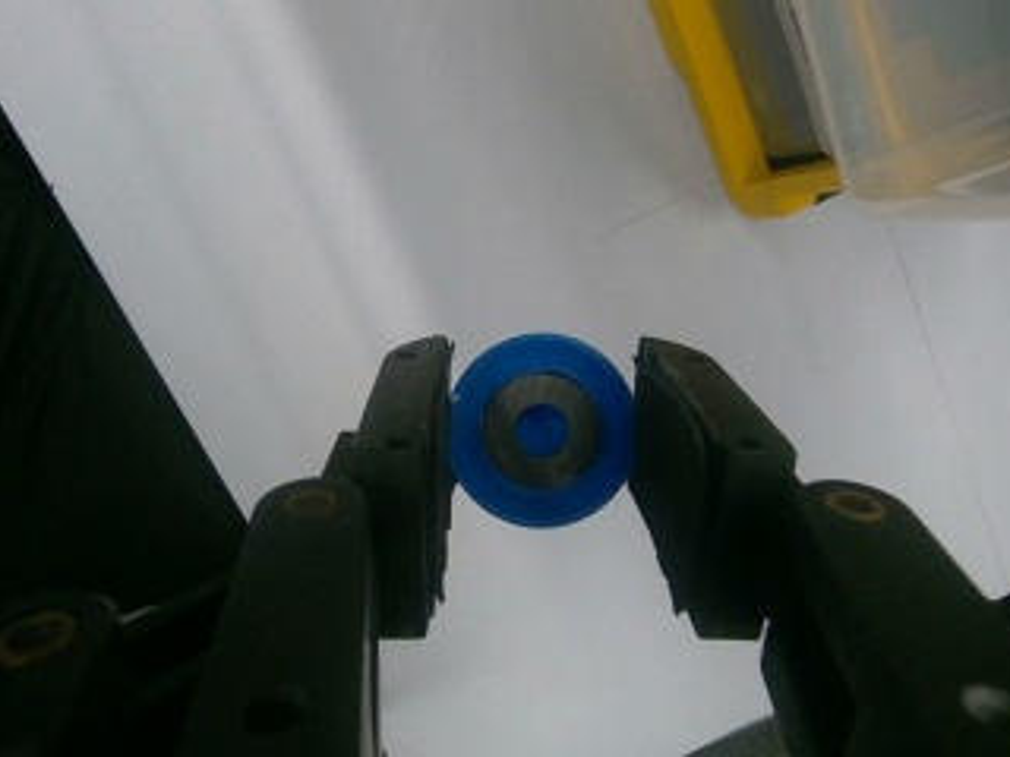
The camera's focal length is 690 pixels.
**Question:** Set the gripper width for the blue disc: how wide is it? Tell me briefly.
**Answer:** Side to side, the width of the blue disc is about 0.024 m.

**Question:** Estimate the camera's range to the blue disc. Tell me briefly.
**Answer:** The blue disc sits 0.089 m from the camera.

